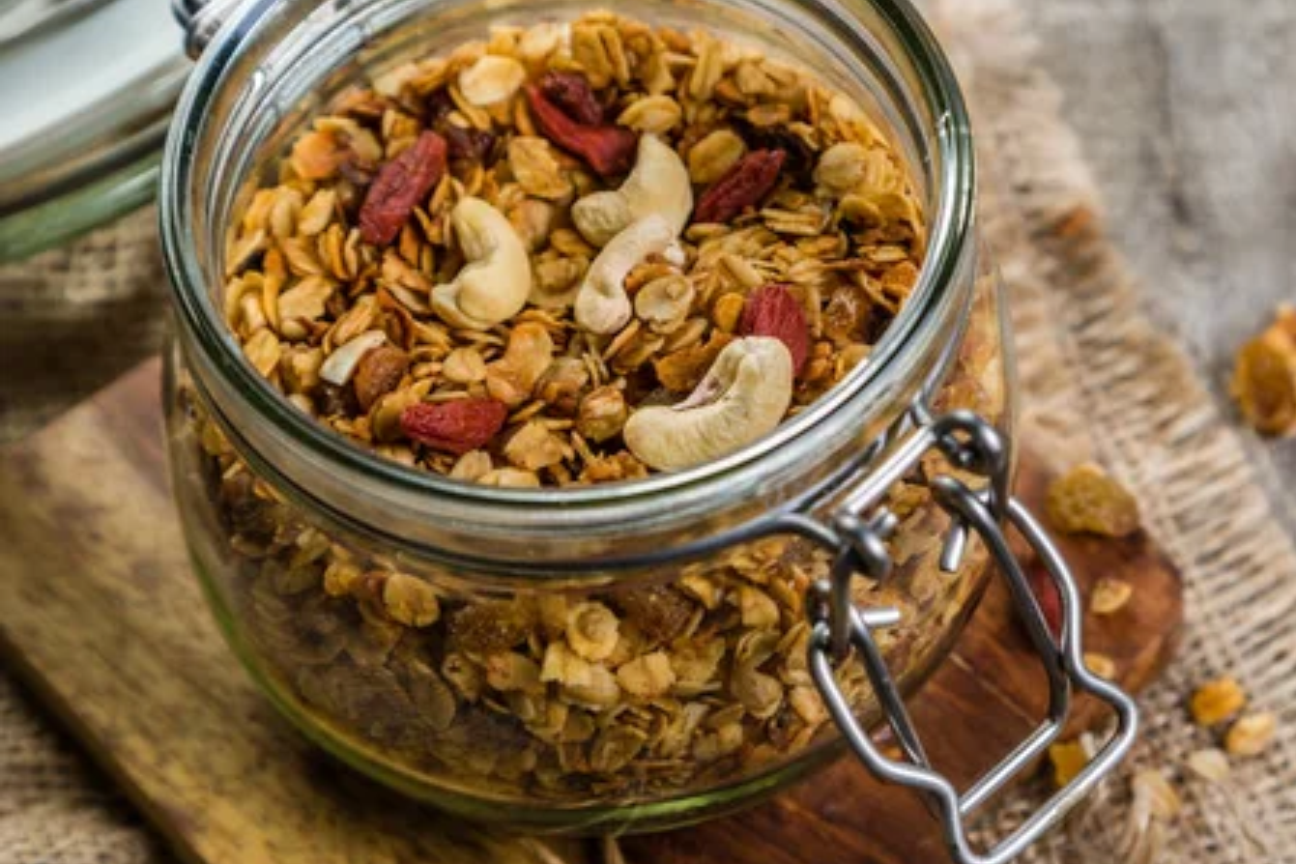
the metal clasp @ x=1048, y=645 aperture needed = 3 cm
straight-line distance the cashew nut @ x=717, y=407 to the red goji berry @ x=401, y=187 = 6 cm
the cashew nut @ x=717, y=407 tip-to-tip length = 2 cm
